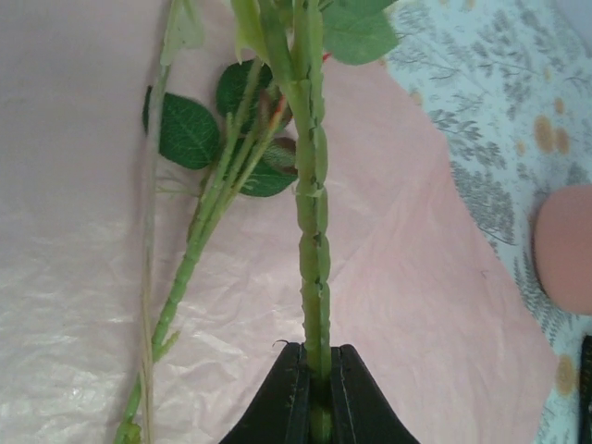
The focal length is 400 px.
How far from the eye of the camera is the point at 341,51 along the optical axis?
0.201 m

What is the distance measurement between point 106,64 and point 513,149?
334 millimetres

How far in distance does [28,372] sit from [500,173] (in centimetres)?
35.1

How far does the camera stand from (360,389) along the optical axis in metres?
0.068

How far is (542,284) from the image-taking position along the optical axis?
0.354m

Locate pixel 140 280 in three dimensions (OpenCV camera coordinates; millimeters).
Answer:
(-67, 25, 175)

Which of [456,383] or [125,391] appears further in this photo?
[456,383]

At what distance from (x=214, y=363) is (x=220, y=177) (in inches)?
3.40

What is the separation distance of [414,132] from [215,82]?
0.472ft

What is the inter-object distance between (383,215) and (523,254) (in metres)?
0.182

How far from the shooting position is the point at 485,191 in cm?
32.7

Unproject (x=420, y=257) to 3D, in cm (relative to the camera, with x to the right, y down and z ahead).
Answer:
(8.6, 2.5, 27.3)

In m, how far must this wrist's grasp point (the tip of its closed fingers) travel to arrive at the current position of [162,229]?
0.112

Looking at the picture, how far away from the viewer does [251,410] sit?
0.207 ft

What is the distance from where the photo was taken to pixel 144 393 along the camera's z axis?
16.6 cm

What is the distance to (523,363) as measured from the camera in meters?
0.336

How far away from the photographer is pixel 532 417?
0.339 meters

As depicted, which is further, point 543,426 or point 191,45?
point 543,426

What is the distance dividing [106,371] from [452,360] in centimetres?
22.9

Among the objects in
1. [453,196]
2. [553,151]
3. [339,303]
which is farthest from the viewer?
[553,151]

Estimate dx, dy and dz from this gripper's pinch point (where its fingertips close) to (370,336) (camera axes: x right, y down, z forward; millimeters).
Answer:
(40, 36, 149)

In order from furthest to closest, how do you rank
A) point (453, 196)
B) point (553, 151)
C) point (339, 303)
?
point (553, 151) > point (453, 196) > point (339, 303)

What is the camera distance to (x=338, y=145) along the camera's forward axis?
237 mm

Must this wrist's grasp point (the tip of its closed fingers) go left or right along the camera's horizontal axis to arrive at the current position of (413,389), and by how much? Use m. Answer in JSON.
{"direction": "right", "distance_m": 0.072}

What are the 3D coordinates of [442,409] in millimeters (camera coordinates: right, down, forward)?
(103, 131, 275)

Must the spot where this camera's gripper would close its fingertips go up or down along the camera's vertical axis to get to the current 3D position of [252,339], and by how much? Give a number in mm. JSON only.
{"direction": "down", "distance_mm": 24}
